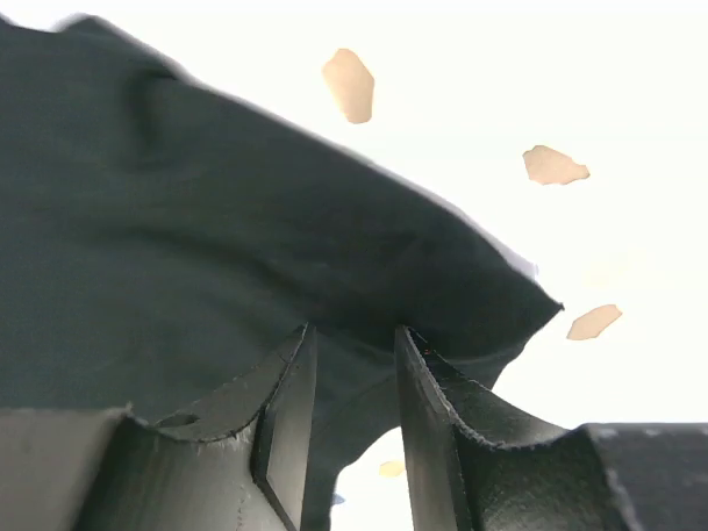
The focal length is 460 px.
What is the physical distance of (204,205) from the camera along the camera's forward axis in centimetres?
13.9

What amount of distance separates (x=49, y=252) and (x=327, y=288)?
10.1 cm

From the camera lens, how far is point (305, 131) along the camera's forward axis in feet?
0.43

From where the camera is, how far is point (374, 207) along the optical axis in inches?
5.24

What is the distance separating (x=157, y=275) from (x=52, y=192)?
4.1cm

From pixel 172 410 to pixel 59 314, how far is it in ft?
0.20

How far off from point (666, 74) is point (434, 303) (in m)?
0.08

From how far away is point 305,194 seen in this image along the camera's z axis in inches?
5.30

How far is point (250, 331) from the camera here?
16.6cm

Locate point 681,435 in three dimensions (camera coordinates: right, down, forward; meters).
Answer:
(0.024, 0.013, 0.033)

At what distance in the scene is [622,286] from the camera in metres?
0.15

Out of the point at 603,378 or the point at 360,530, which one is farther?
the point at 360,530

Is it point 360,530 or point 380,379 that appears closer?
point 380,379

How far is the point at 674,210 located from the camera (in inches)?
5.14

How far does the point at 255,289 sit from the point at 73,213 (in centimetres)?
6.4

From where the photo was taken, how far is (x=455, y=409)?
3.15 inches

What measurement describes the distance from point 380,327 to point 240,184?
0.06 meters

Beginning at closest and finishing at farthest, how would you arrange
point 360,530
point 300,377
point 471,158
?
point 300,377
point 471,158
point 360,530

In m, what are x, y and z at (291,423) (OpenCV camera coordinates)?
(-0.013, 0.033, 0.095)

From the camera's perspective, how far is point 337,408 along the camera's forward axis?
7.16 inches

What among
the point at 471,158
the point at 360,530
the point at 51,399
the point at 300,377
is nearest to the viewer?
the point at 300,377

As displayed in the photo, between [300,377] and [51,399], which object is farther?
[51,399]

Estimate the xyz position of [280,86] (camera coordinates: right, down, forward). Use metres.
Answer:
(-0.020, -0.050, 0.128)
